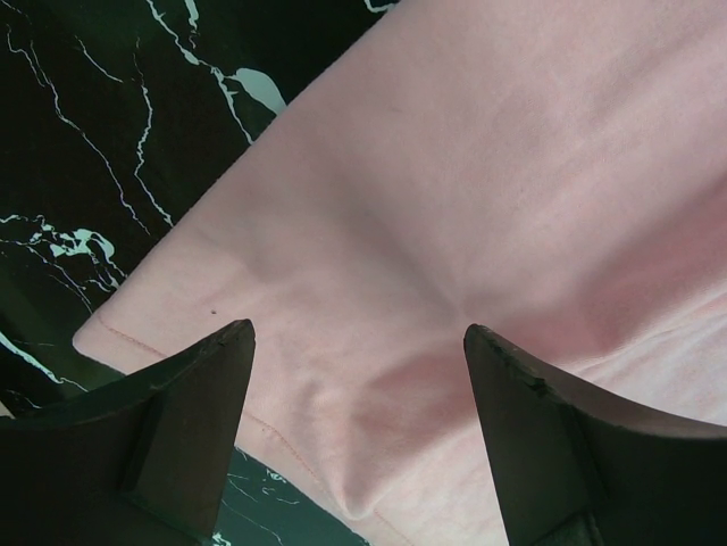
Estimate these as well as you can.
the spot at pixel (506, 263) vs the spot at pixel (102, 221), which is further away
=> spot at pixel (102, 221)
How far is the spot at pixel (582, 50) from where the picture was taken? Report lengths in mm. Leave out the unit.
=> 113
Under 100 mm from the camera, the spot at pixel (590, 410)? Write 1 for yes and 0 for no.
=> 1
how far away is the spot at pixel (93, 427) from the camera in this shot
Report lengths in mm. Leave out the unit.
=> 62
